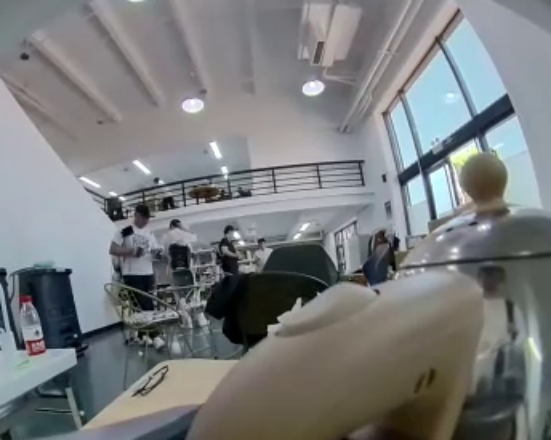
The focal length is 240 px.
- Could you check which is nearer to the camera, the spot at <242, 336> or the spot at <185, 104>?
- Going with the spot at <242, 336>.
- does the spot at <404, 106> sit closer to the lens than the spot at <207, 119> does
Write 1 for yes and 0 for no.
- 1
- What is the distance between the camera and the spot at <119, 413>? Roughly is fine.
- Somewhere near 0.3 meters.
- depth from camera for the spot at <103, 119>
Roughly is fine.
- I'd say 5.6 meters.
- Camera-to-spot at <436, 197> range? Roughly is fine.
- It's 4.5 meters away.
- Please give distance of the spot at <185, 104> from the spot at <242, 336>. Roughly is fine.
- Around 6.5 meters, point to point.
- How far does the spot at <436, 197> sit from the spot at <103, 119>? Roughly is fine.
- Estimated: 7.9 meters.
